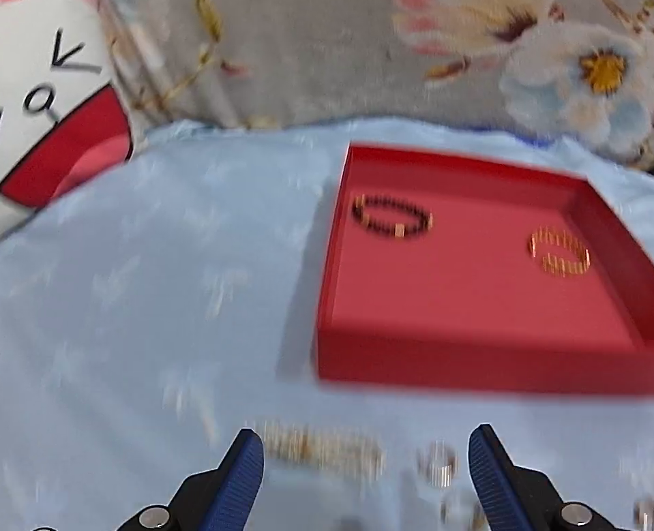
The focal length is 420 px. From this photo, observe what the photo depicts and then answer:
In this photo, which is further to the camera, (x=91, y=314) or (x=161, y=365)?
(x=91, y=314)

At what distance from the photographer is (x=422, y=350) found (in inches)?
7.62

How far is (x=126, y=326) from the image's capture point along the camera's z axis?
0.826ft

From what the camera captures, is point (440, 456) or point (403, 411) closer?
point (440, 456)

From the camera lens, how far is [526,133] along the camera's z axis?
48.7 cm

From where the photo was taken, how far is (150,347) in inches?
9.40

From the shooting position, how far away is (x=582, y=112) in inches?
17.40

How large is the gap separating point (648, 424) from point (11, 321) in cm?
45.0

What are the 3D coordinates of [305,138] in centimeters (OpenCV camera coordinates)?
(-2.7, -14.9, 47.6)

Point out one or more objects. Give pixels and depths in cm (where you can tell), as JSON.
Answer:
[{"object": "blurred gold bracelet", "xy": [323, 448]}, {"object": "black bead bracelet", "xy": [391, 217]}, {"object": "red tray", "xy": [499, 367], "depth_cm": 19.5}]

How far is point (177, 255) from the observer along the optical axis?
315 mm

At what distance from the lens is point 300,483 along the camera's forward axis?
0.17m

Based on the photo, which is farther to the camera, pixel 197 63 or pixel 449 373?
pixel 197 63

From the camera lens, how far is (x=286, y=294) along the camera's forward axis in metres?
0.28

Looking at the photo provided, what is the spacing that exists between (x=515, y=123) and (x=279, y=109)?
303 millimetres

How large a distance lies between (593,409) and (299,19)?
0.48 m

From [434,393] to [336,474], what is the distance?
0.07 meters

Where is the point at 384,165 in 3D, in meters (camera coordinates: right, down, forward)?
(0.052, -0.095, 0.385)
